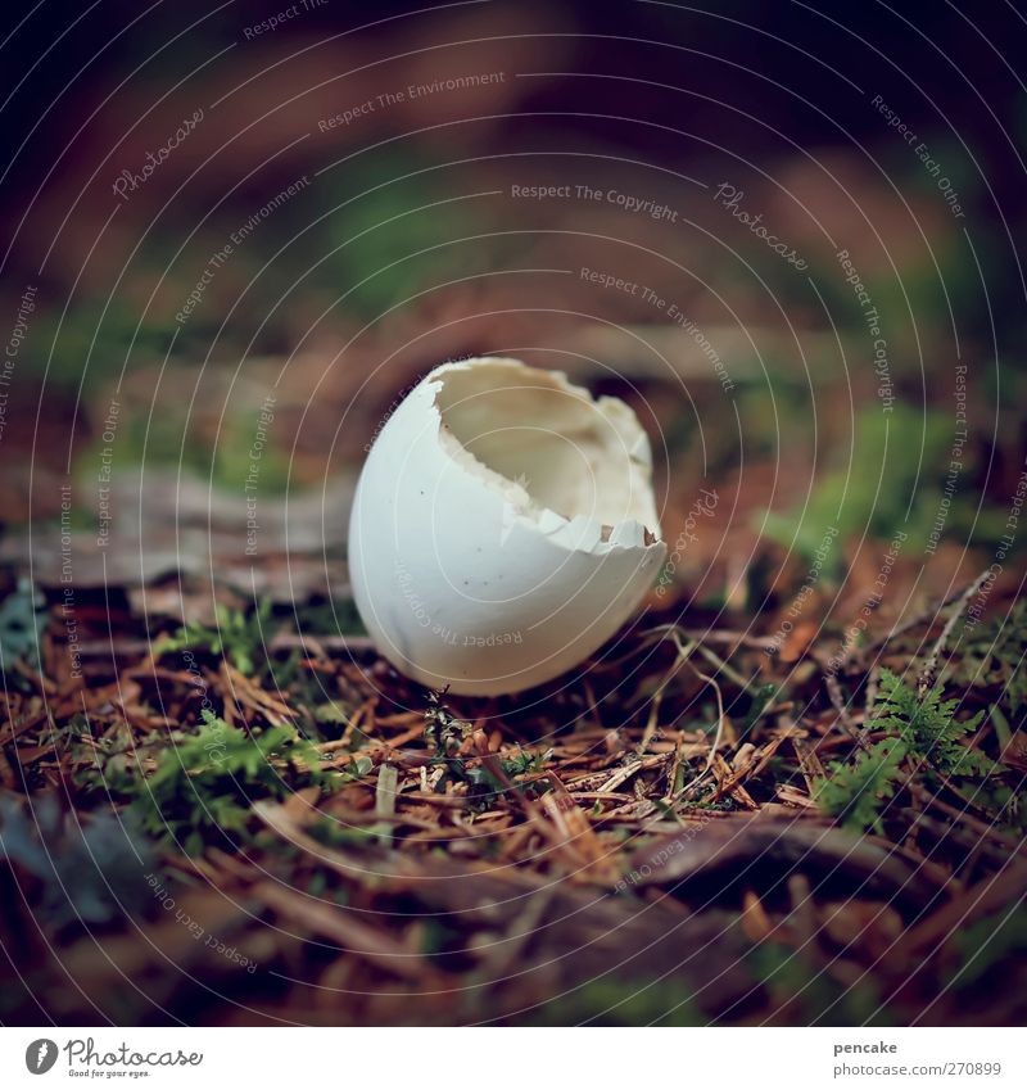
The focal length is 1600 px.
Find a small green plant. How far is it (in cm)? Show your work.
Location: (222, 781)
Opposite edges: (138, 814), (310, 745)
Apparent size = sqrt((310 - 138)^2 + (814 - 745)^2) = 185 px
Real size: about 1.7 cm
Depth = focal length * real size / apparent size = 1600 * 1.7 / 185 = 14.7 cm
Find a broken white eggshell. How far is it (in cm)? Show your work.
Location: (501, 527)
Opposite edges: (434, 686), (565, 378)
Apparent size = sqrt((565 - 434)^2 + (686 - 378)^2) = 335 px
Real size: about 3.3 cm
Depth = focal length * real size / apparent size = 1600 * 3.3 / 335 = 15.8 cm
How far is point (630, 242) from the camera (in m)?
0.208
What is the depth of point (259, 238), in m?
0.202
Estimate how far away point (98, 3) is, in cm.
17.0
